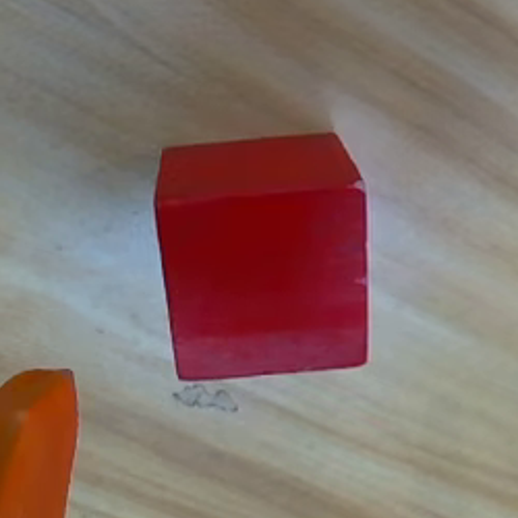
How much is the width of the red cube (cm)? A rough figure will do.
4

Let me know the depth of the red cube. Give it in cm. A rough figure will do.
16

